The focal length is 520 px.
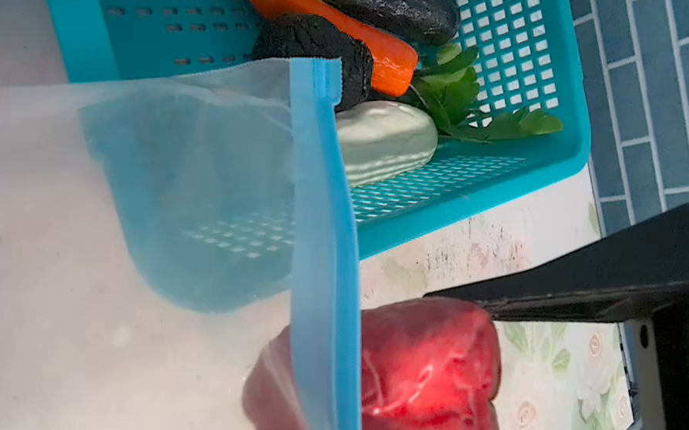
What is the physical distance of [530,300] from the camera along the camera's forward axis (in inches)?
5.45

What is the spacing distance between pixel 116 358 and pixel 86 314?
0.090 feet

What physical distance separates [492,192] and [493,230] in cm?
18.1

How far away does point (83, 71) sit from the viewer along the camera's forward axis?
189 millimetres

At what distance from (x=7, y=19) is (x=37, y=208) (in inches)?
3.48

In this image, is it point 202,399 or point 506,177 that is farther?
point 506,177

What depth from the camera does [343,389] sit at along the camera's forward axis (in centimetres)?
10.0

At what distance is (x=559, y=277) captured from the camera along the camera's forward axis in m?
0.133

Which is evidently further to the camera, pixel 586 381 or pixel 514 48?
pixel 586 381

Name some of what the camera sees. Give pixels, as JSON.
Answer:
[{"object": "zipper", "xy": [324, 206]}]

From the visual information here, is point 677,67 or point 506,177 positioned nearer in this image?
point 506,177

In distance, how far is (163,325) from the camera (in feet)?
0.979

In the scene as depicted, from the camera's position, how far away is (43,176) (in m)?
0.270

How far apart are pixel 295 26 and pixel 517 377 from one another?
0.373 m

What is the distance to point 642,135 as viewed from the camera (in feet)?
2.091

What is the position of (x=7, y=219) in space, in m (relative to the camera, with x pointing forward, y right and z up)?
(0.259, -0.163, -0.002)

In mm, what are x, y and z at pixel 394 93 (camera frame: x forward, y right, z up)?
(376, 36, 80)

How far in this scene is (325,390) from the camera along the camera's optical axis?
10.8 centimetres
